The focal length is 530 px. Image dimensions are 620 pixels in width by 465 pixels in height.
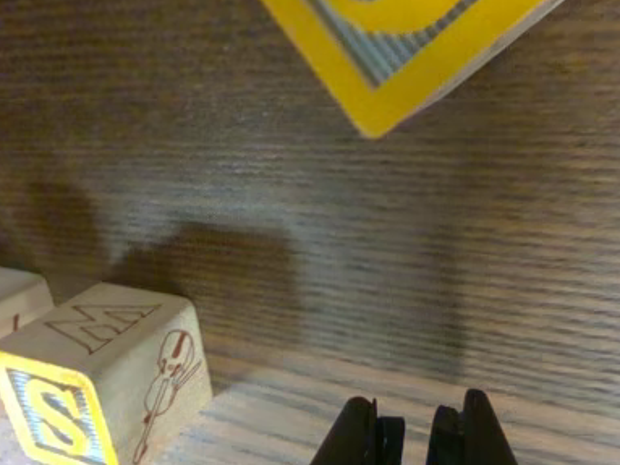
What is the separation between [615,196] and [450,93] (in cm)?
3.1

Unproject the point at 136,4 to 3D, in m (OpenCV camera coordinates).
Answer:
(-0.033, -0.044, 0.106)

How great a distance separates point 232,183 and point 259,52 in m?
0.028

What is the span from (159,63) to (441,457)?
0.297 feet

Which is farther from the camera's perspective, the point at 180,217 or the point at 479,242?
the point at 180,217

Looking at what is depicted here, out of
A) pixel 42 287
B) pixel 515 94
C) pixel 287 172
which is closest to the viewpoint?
pixel 515 94

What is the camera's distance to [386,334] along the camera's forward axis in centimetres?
10.7

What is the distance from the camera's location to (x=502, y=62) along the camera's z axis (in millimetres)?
78

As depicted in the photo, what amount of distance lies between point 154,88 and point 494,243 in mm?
74

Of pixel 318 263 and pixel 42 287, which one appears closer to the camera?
pixel 318 263

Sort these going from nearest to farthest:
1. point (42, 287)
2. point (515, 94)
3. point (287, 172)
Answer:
1. point (515, 94)
2. point (287, 172)
3. point (42, 287)

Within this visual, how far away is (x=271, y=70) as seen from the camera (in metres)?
0.098

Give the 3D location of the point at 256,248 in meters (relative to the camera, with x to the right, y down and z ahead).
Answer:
(-0.011, 0.003, 0.115)

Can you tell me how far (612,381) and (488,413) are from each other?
27mm

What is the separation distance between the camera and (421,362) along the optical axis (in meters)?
0.106

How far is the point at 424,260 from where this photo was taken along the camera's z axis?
0.097 meters

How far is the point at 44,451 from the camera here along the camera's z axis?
126mm

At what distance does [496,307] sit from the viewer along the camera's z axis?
9.4 cm

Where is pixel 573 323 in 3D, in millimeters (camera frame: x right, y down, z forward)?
(47, 16, 87)

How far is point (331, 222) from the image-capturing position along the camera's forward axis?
0.341 feet

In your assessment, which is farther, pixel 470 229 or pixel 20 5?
pixel 20 5

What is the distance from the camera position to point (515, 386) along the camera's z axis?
0.097 m
